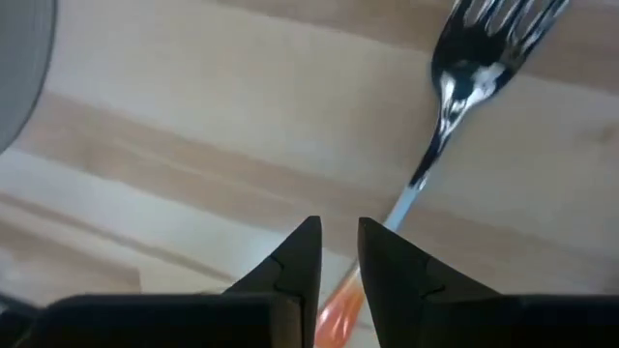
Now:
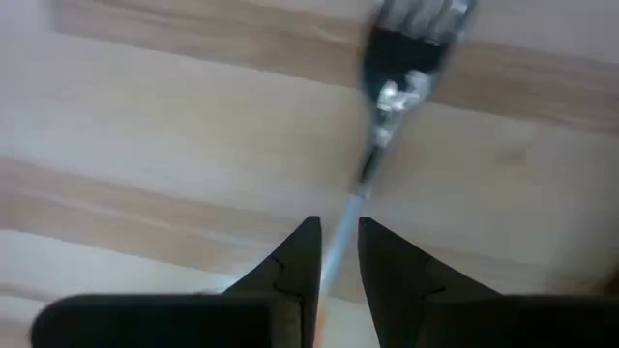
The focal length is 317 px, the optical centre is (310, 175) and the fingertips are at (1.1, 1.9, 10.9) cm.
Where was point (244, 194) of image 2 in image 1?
[305, 159]
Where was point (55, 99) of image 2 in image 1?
[137, 53]
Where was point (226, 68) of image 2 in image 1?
[307, 29]
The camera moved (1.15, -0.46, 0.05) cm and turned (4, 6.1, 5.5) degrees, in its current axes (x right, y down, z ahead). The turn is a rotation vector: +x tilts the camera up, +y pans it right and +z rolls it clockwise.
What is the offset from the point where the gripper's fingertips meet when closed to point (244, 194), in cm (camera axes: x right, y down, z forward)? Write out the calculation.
In image 1: (305, 159)
Lens distortion: small
With the camera's turn undone = (305, 159) rotated by (-4, -6.1, -5.5) degrees = (271, 183)
Parallax in x = 271 - 244 = 27 px
Pixels from centre = 271 - 310 = -39 px
Depth = (focal length * move right - pixels from centre * move ahead) / parallax = (317 * 1.15 - (-39) * 0.05) / 27 = (364.55 - (-1.95)) / 27 = 366.5 / 27 = 13.6 cm
Right of the camera = (x - centre x) * depth / focal length = (244 - 310) * 13.6 / 317 = -2.8 cm
Down from the camera = (y - centre y) * depth / focal length = (194 - 175) * 13.6 / 317 = 0.8 cm
From the fingertips = (right, down, depth) - fingertips = (-2.8, 0.8, 13.6) - (1.1, 1.9, 10.9) = (-3.9, -1.1, 2.7) cm
Between the fingers? no
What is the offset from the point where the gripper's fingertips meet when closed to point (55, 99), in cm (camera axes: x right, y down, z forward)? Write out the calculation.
In image 1: (137, 53)
Lens distortion: small
With the camera's turn undone = (137, 53) rotated by (-4, -6.1, -5.5) degrees = (84, 90)
Parallax in x = 84 - 55 = 29 px
Pixels from centre = 84 - 310 = -226 px
Depth = (focal length * move right - pixels from centre * move ahead) / parallax = (317 * 1.15 - (-226) * 0.05) / 29 = (364.55 - (-11.3)) / 29 = 375.85 / 29 = 13.0 cm
Right of the camera ≈ -10.6 cm
Down from the camera ≈ -3.2 cm
From the fingertips = (right, down, depth) - fingertips = (-10.6, -3.2, 13.0) - (1.1, 1.9, 10.9) = (-11.7, -5.1, 2.1) cm
Between the fingers? no
